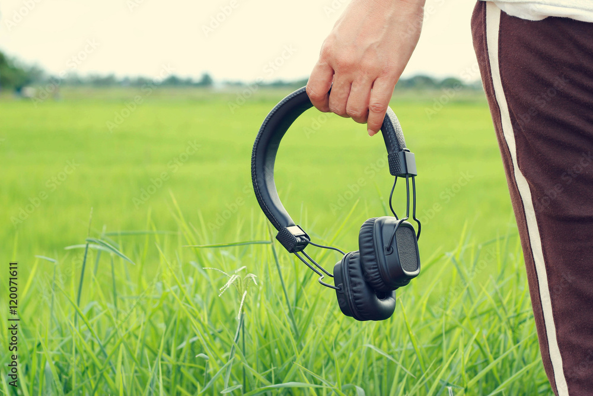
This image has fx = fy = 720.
[request] Camera-to-black headphones range? I need it in millimeters. Reply in plain English.
[reply] The depth is 611 mm.
[request] Camera-to-ear pad cushion near (370, 256) range? I need it in millimeters. Reply in plain English.
[reply] The depth is 613 mm.
[request] Camera-to-headphone headband range? I need it in millimeters. Reply in plain English.
[reply] The depth is 683 mm.
[request] Camera-to-spot at (584, 159) range? I need it in millimeters. Reply in plain English.
[reply] The depth is 585 mm.
[request] Camera-to-spot at (403, 164) range? I need it in millimeters. Reply in plain English.
[reply] The depth is 617 mm.
[request] Camera-to-spot at (524, 147) range? I need it in millimeters. Reply in plain English.
[reply] The depth is 601 mm.
